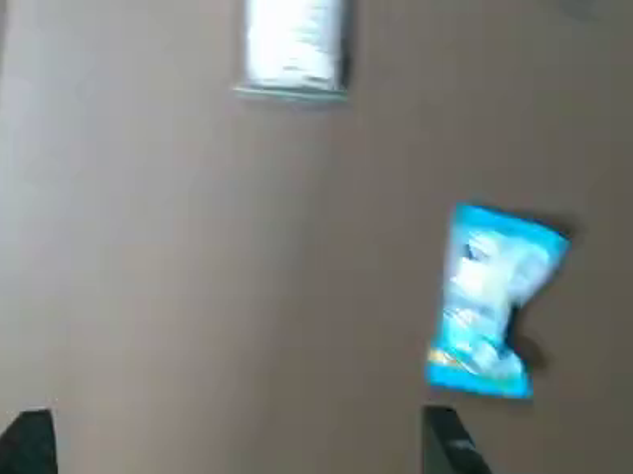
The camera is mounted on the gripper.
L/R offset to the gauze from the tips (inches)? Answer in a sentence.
The lateral offset of the gauze from the gripper fingertips is 0.9 in right.
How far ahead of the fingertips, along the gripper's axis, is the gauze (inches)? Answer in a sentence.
Only counting the approach direction, the gauze is forward of the fingertip plane by 14.8 in.
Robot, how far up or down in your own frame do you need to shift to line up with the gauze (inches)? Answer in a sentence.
The up/down move of the end effector in its own frame that lines it up with the gauze is 5.9 in up.
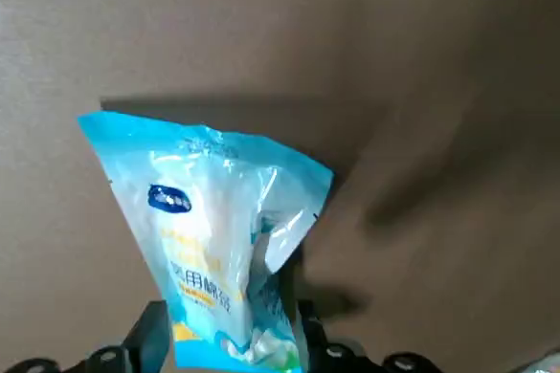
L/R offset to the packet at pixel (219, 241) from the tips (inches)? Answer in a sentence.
The lateral offset of the packet at pixel (219, 241) from the gripper fingertips is 0.3 in left.
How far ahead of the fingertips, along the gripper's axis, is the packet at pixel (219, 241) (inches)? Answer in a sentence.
Only counting the approach direction, the packet at pixel (219, 241) is forward of the fingertip plane by 0.4 in.
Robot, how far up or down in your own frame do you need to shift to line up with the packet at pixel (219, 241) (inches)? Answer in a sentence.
The up/down move of the end effector in its own frame that lines it up with the packet at pixel (219, 241) is 1.1 in up.
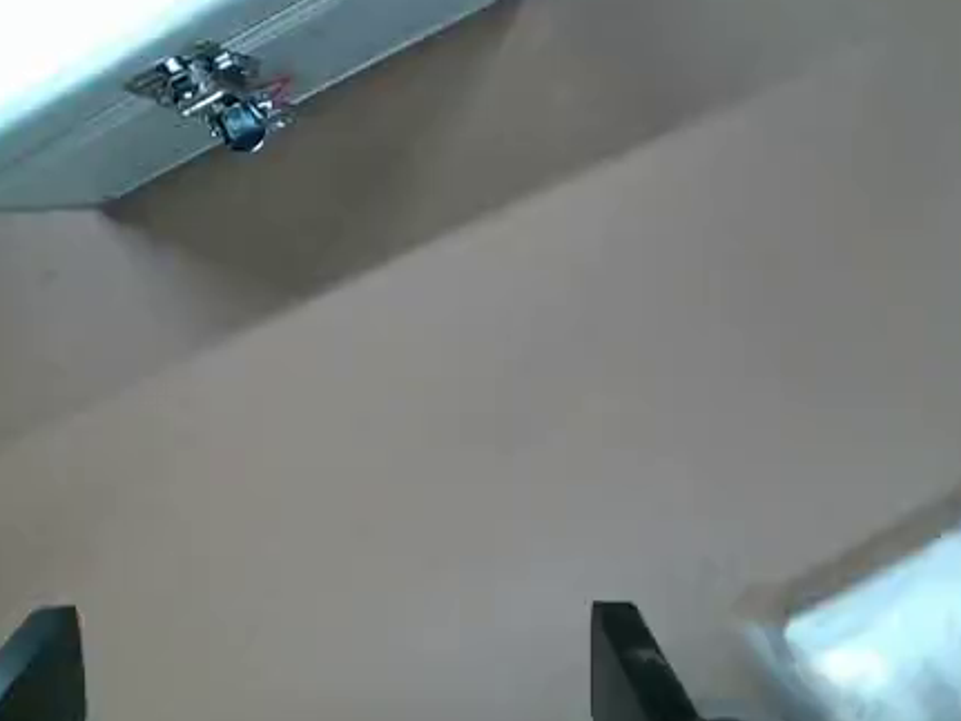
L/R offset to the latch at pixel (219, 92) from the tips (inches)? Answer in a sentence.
The lateral offset of the latch at pixel (219, 92) from the gripper fingertips is 2.0 in left.
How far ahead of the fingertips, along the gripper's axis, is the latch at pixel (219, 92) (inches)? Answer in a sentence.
Only counting the approach direction, the latch at pixel (219, 92) is forward of the fingertip plane by 6.1 in.
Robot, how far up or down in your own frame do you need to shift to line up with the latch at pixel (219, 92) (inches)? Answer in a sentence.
The up/down move of the end effector in its own frame that lines it up with the latch at pixel (219, 92) is 4.4 in up.
